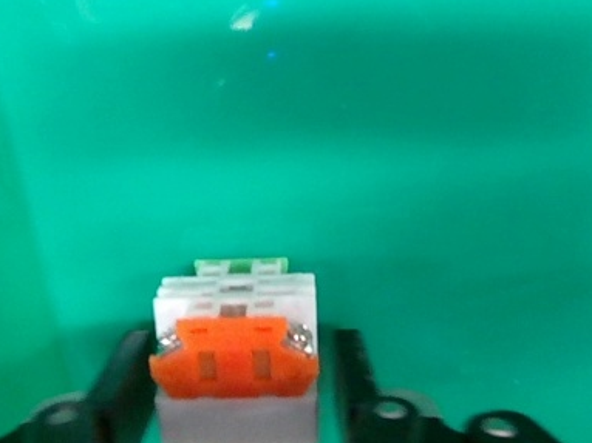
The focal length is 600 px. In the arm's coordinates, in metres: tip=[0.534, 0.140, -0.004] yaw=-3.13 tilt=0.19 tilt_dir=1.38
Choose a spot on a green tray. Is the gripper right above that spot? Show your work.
Green tray: pixel (479, 93)
Spot straight below the gripper: (243, 388)
Offset right in the image ≈ 0.058 m
Offset up in the image ≈ 0.080 m
Image right, in the arm's axes = (cos(yaw), sin(yaw)) = (cos(-3.13), sin(-3.13)) = (-1.000, -0.012)
Image up, in the arm's axes = (-sin(yaw), cos(yaw)) = (0.012, -1.000)
Move = offset right · image right + offset up · image up = 0.058 · (-1.000, -0.012) + 0.080 · (0.012, -1.000) = (-0.057, -0.081) m
Target = tip + move = (0.534, 0.140) + (-0.057, -0.081) = (0.477, 0.059) m
Length of the move = √((-0.057)² + (-0.081)²) = 0.099 m
Lined up (within 0.02 m)? 0.099 ≥ 0.02, so no
